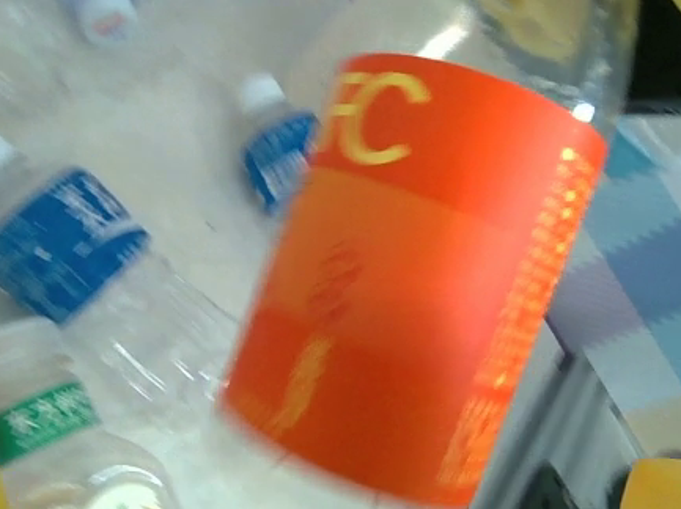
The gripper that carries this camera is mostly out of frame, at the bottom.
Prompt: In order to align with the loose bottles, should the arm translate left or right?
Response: left

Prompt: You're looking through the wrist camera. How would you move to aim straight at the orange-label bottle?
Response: right by 18 millimetres; up by 23 millimetres

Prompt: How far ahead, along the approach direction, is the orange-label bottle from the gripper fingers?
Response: 26 millimetres

